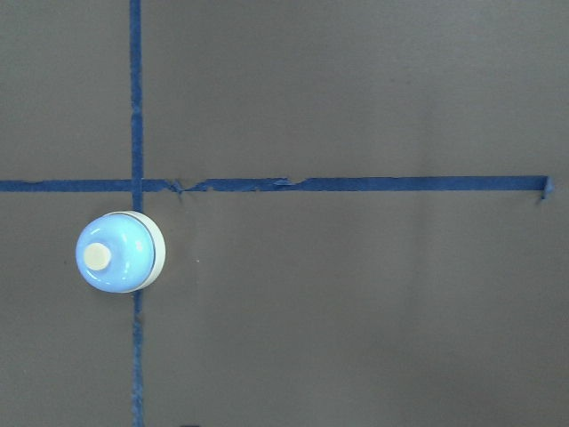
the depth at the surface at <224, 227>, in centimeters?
Looks like 32.5 centimeters.

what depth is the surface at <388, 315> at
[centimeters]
It's about 30.4 centimeters away.

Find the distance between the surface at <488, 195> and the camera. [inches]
Roughly 11.4 inches from the viewpoint.

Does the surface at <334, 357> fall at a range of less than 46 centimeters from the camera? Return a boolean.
True

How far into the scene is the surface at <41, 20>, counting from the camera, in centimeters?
35.3 centimeters from the camera.

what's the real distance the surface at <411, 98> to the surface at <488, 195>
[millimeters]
~88 millimeters

